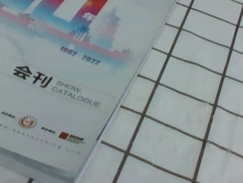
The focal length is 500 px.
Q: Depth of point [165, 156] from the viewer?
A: About 34.3 cm
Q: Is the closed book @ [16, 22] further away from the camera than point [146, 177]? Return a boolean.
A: True
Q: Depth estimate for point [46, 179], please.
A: About 30.1 cm
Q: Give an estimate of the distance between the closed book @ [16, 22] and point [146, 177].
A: About 15.8 cm
